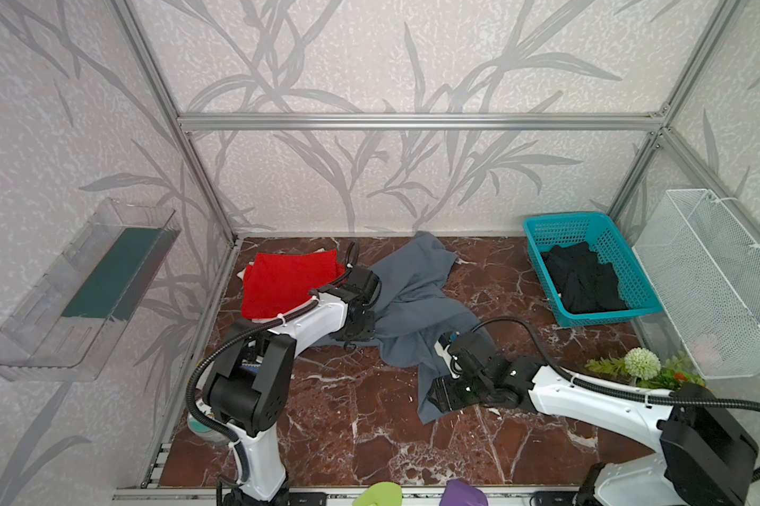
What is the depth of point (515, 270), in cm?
115.5
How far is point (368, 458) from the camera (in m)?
0.823
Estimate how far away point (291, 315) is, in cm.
59.0
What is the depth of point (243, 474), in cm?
60.9
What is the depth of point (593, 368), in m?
0.844
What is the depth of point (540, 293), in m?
1.103
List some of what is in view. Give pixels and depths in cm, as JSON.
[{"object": "purple scoop pink handle", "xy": [464, 503], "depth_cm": 75.0}, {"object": "black t-shirt in basket", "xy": [583, 284], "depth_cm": 105.1}, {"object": "teal plastic basket", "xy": [589, 273], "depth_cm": 110.8}]
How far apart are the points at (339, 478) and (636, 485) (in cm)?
53.1
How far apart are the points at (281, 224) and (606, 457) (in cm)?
107.4
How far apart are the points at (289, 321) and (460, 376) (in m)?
0.359
